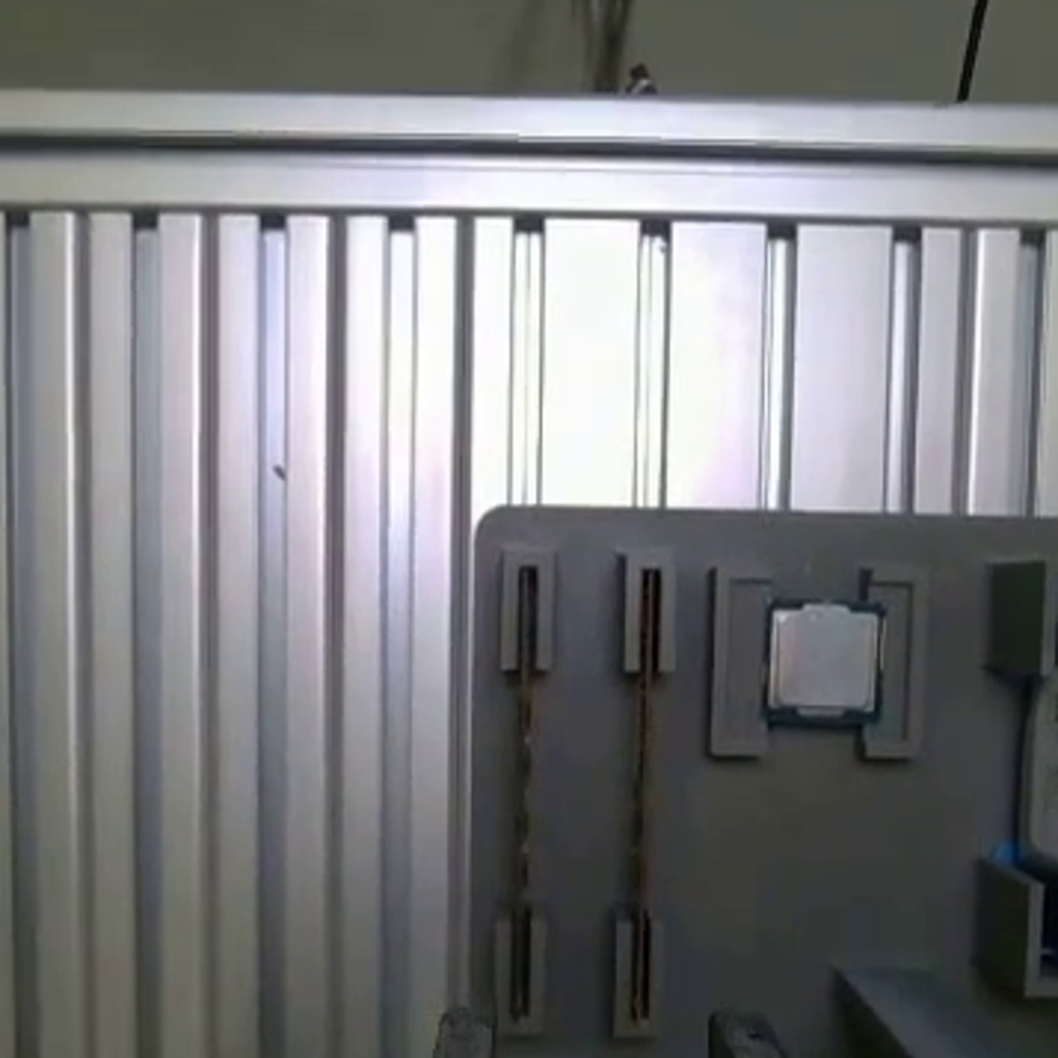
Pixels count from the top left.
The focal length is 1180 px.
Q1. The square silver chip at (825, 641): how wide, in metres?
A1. ~0.033 metres

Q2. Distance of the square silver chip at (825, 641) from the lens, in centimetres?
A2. ~35.0 centimetres

